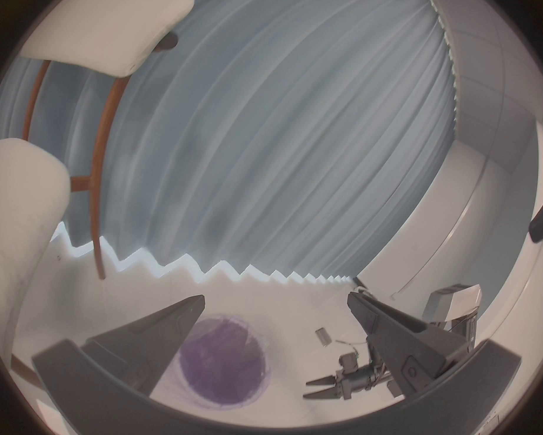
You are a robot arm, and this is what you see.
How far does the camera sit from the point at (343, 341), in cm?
82.3 centimeters
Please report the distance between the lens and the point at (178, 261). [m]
0.659 meters
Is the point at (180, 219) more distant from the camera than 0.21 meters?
yes
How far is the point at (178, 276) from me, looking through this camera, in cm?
59.9 centimeters
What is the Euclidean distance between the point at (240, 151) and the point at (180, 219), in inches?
11.9 inches
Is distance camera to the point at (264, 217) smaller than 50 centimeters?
no
